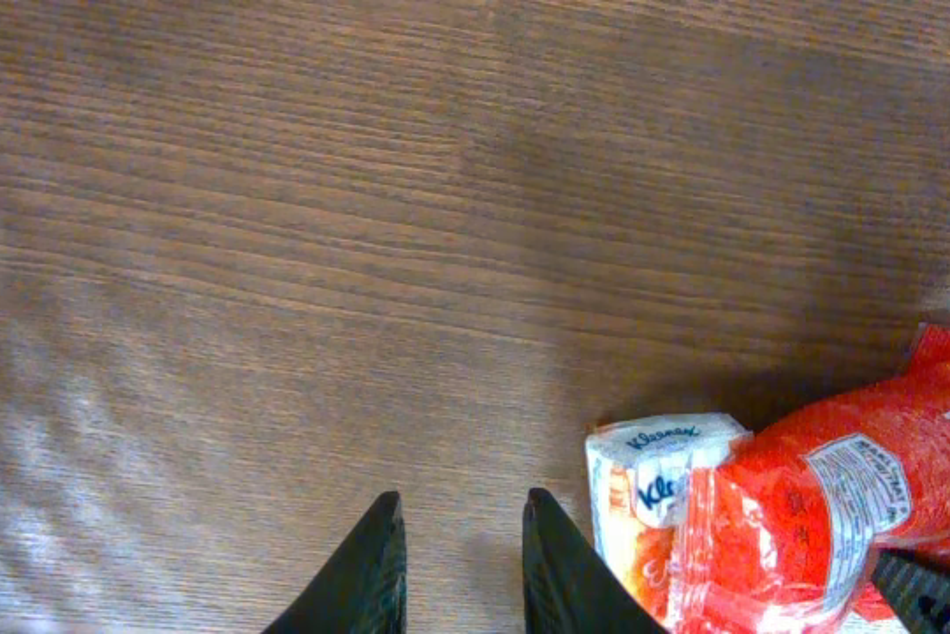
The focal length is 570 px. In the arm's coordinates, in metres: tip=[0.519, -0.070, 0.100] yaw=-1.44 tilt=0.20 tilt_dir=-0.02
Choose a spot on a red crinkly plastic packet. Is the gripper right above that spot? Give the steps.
Red crinkly plastic packet: pixel (876, 472)
Going straight down, the gripper lands at: (457, 338)
Offset right in the picture ≈ 0.123 m
Offset up in the picture ≈ -0.027 m
Picture right, in the arm's axes = (cos(yaw), sin(yaw)) = (cos(-1.44), sin(-1.44)) = (0.130, -0.991)
Picture up, in the arm's axes = (-sin(yaw), cos(yaw)) = (0.991, 0.130)
Move = offset right · picture right + offset up · picture up = 0.123 · (0.130, -0.991) + (-0.027) · (0.991, 0.130) = (-0.011, -0.125) m
Goal = tip + move = (0.519, -0.070) + (-0.011, -0.125) = (0.508, -0.195) m
Distance to move = √((-0.011)² + (-0.125)²) = 0.125 m
Lined up (within 0.02 m)? 0.125 ≥ 0.02, so no
